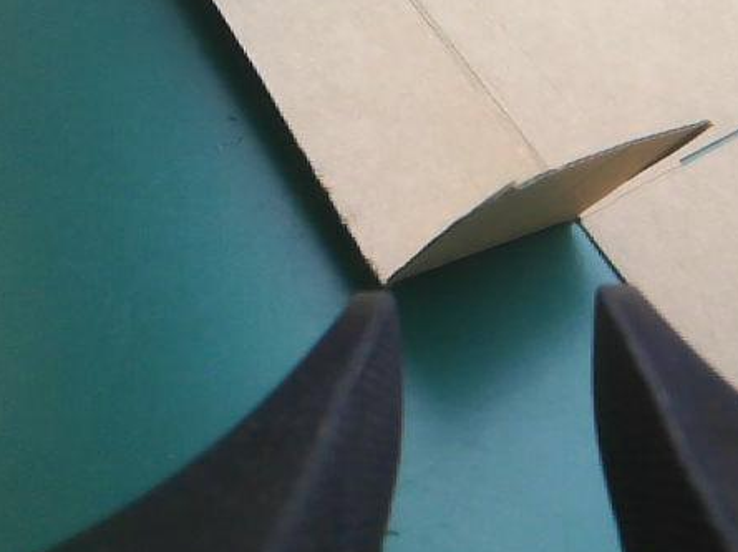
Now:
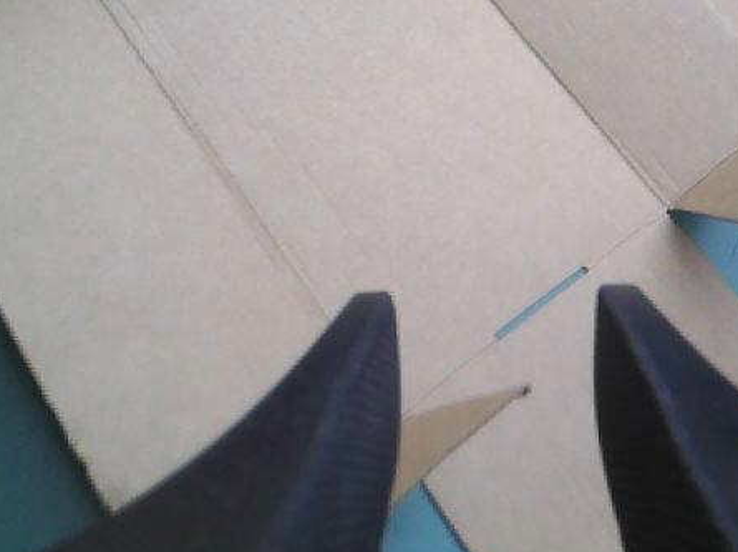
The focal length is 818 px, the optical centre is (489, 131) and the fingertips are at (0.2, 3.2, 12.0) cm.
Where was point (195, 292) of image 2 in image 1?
[412, 97]
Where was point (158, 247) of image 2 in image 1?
[383, 64]
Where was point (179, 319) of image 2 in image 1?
[401, 112]
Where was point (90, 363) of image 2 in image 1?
[330, 127]
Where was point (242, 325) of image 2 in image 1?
[451, 126]
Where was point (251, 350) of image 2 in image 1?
[459, 143]
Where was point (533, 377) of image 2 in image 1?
[719, 195]
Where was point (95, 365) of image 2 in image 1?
[334, 129]
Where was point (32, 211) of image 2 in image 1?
[288, 26]
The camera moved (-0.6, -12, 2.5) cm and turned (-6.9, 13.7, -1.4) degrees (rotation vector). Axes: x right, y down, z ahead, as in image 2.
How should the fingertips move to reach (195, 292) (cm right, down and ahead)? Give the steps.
Match in image 1: (412, 97)
Lens distortion: small
Without the rotation = (412, 97) rotated by (6.9, -13.7, 1.4) degrees = (206, -12)
Disparity in y = -12 - 292 = -304 px
Pixels from centre = -12 - 131 = -143 px
Depth = (focal length * move down - pixels from centre * move ahead) / disparity = (818 * (-12) - (-143) * 2.5) / (-304) = (-9816 - (-357.5)) / (-304) = -9458.5 / (-304) = 31.1 cm
Right of the camera = (x - centre x) * depth / focal length = (195 - 489) * 31.1 / 818 = -11.2 cm
Down from the camera = (y - centre y) * depth / focal length = (292 - 131) * 31.1 / 818 = 6.1 cm
Offset = (right, down, depth) - fingertips = (-11.2, 6.1, 31.1) - (0.2, 3.2, 12.0) = (-11.4, 2.9, 19.1) cm
Between the fingers? no
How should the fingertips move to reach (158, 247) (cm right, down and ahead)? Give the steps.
Match in image 1: (383, 64)
Lens distortion: small
Without the rotation = (383, 64) rotated by (6.9, -13.7, 1.4) degrees = (173, -50)
Disparity in y = -50 - 247 = -297 px
Pixels from centre = -50 - 131 = -181 px
Depth = (focal length * move down - pixels from centre * move ahead) / disparity = (818 * (-12) - (-181) * 2.5) / (-297) = (-9816 - (-452.5)) / (-297) = -9363.5 / (-297) = 31.5 cm
Right of the camera: about -12.6 cm
Down from the camera: about 4.5 cm
Offset = (right, down, depth) - fingertips = (-12.6, 4.5, 31.5) - (0.2, 3.2, 12.0) = (-12.8, 1.3, 19.5) cm
Between the fingers? no
